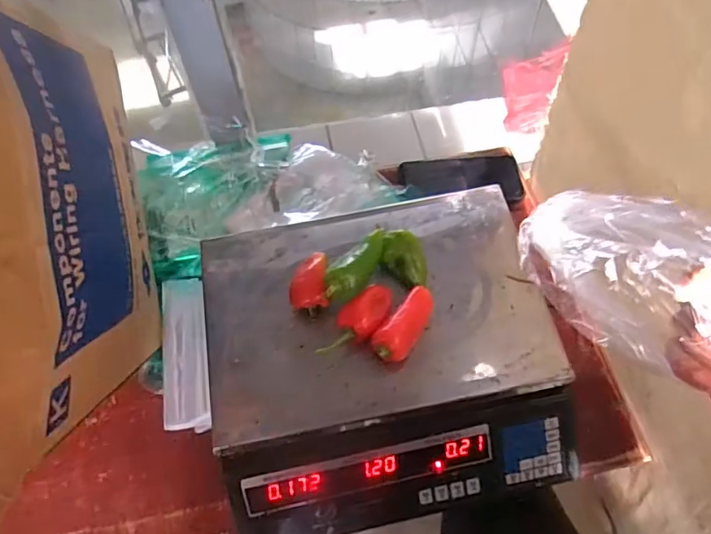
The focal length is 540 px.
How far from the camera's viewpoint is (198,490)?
1.894 feet

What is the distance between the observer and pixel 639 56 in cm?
46.1

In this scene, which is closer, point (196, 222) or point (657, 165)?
point (657, 165)

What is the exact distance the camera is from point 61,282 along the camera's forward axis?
0.372 m

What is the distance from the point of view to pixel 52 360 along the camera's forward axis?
0.363 m

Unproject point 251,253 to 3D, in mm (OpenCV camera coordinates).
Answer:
(-112, -14, 581)

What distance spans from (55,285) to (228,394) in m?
0.196

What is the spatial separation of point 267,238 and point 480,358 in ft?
0.844

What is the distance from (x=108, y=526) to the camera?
0.555m

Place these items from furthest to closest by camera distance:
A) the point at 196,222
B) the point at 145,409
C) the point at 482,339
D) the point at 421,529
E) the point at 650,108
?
the point at 421,529, the point at 196,222, the point at 145,409, the point at 482,339, the point at 650,108

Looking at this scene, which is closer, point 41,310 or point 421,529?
point 41,310

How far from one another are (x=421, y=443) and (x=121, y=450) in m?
0.336

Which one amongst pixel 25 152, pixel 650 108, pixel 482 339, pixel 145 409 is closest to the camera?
pixel 25 152

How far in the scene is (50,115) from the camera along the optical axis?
0.380 meters

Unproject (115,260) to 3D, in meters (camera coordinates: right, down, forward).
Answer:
(-0.217, -0.005, 0.486)

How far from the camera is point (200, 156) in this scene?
2.308 ft

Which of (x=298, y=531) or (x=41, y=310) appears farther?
(x=298, y=531)

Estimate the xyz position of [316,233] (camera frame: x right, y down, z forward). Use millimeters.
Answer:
(-43, -37, 594)

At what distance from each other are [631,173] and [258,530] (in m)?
0.498

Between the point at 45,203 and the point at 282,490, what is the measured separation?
324mm

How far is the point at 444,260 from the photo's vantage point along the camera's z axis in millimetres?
568

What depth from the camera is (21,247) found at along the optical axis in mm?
327

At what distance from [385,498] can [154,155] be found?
0.499 metres
